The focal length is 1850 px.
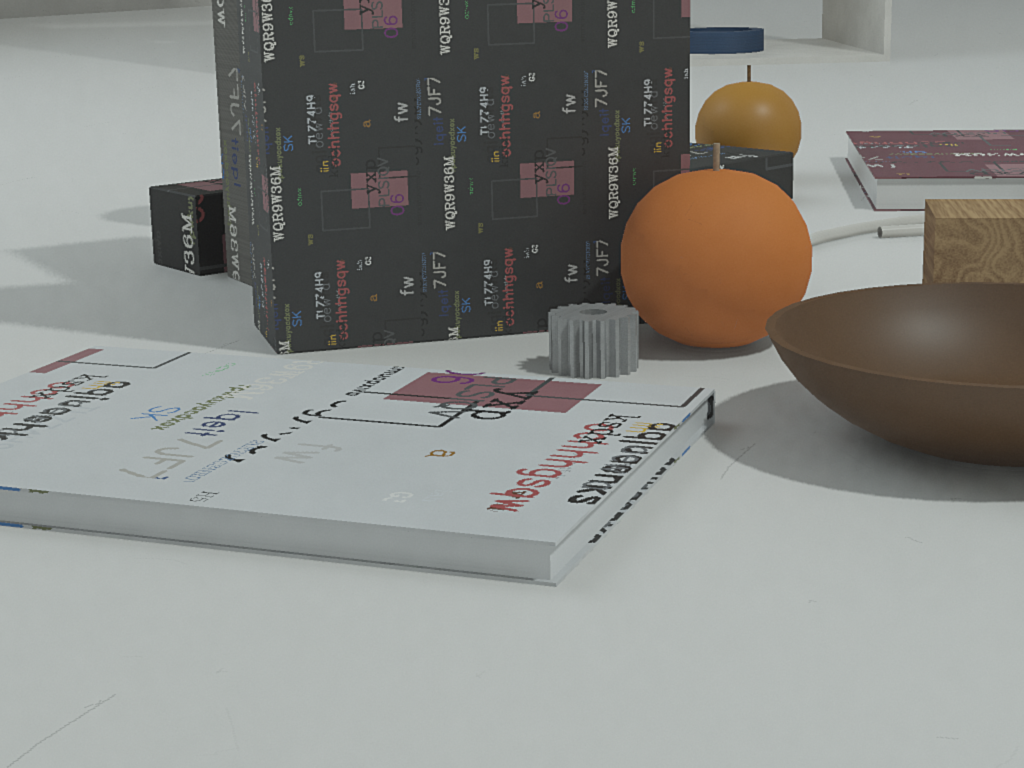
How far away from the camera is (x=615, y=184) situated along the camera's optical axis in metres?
0.73

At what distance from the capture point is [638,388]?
0.60 meters

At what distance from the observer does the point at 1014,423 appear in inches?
19.98

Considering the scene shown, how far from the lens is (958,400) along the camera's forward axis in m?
0.51

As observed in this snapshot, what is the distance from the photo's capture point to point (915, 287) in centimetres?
63.6

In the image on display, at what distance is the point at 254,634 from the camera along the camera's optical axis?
0.43 m

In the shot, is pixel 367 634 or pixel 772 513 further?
pixel 772 513

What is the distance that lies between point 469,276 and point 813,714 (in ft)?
1.20

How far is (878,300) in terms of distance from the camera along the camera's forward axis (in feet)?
2.07

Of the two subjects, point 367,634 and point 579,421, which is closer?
point 367,634

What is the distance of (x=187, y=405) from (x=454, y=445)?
0.10 m

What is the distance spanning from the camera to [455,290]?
28.27 inches

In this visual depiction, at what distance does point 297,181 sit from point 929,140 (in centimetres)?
58.7

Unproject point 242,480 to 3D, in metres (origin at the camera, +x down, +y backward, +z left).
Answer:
(0.027, -0.507, 0.074)

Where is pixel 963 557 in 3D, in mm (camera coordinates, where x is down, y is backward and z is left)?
(44, -469, -115)

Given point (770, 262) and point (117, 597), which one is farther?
point (770, 262)

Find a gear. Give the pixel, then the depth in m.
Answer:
(593,340), 0.656 m
